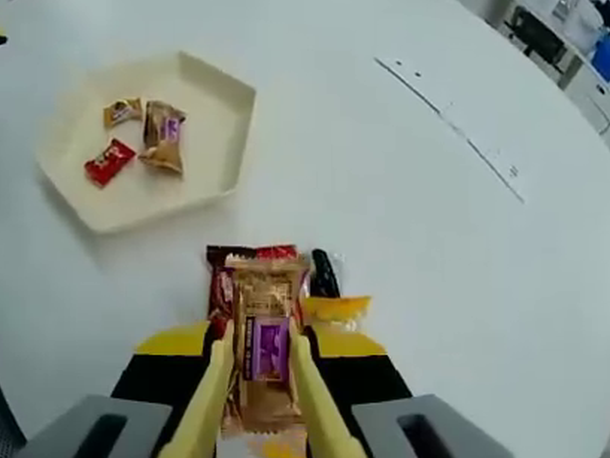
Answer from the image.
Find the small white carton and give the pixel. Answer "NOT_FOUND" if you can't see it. NOT_FOUND
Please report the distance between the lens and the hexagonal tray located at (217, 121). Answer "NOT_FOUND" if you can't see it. roughly 11.4 inches
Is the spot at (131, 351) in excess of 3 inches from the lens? yes
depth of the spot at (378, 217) roughly 11.4 inches
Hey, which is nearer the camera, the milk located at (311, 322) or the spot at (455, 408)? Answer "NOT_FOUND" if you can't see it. NOT_FOUND
